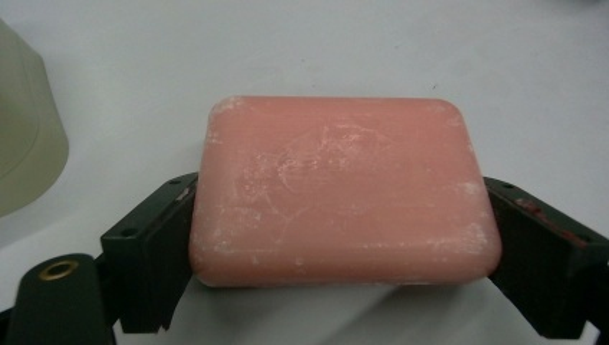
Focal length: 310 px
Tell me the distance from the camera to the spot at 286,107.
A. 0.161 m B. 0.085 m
B

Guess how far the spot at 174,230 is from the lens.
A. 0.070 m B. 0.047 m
A

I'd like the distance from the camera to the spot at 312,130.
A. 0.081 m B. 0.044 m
A

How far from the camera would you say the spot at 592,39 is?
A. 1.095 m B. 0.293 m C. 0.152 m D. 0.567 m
C

